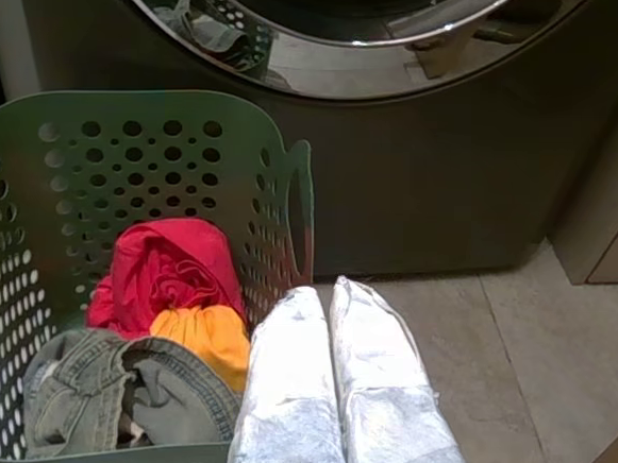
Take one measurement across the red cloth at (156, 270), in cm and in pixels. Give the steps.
Real span ≈ 9.9 cm
Endpoints: (147, 223), (164, 309)
Span in the image = √((164 − 147)² + (309 − 223)²) = 88 px
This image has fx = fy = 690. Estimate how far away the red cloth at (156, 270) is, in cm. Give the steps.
Depth = focal length × real span / span in the image = 690 × 9.9 / 88 = 77.6 cm
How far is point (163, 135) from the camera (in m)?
0.71
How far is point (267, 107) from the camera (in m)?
0.71
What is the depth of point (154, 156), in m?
0.73
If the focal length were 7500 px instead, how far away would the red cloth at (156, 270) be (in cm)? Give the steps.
Depth = focal length × real span / span in the image = 7500 × 9.9 / 88 = 843.8 cm
